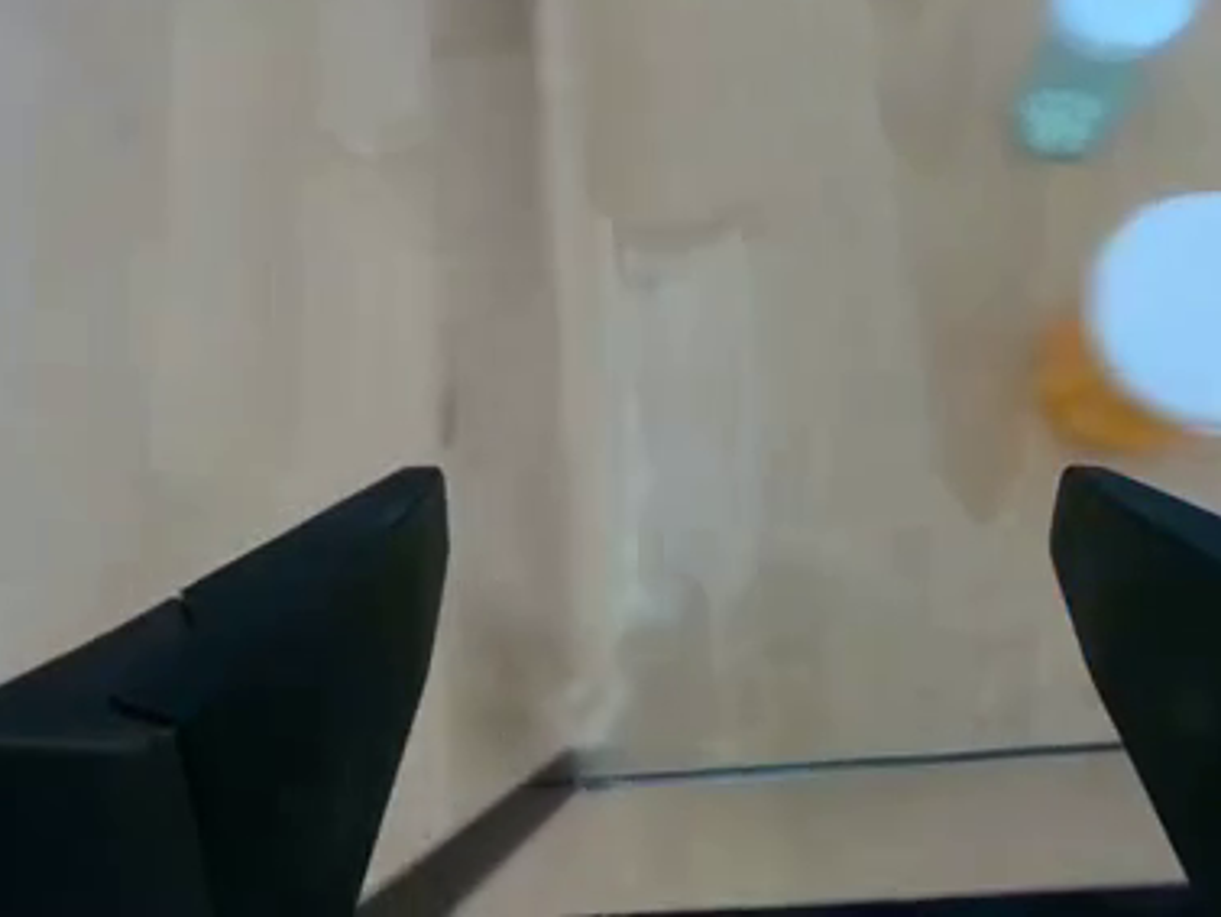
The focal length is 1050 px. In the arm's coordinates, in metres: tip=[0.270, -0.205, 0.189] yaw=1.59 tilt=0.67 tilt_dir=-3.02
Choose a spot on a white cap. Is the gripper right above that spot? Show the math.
White cap: pixel (1216, 286)
Where the gripper would land: (742, 619)
Gap right in the image ≈ 0.089 m
Gap up in the image ≈ 0.055 m
Image right, in the arm's axes = (cos(yaw), sin(yaw)) = (cos(1.59), sin(1.59)) = (-0.019, 1.000)
Image up, in the arm's axes = (-sin(yaw), cos(yaw)) = (-1.000, -0.019)
Move = gap right × image right + gap up × image up = 0.089 × (-0.019, 1.000) + 0.055 × (-1.000, -0.019) = (-0.057, 0.088) m
Target = tip + move = (0.270, -0.205) + (-0.057, 0.088) = (0.213, -0.117) m
Distance to move = √((-0.057)² + 0.088²) = 0.105 m
Lined up (within 0.02 m)? 0.105 ≥ 0.02, so no
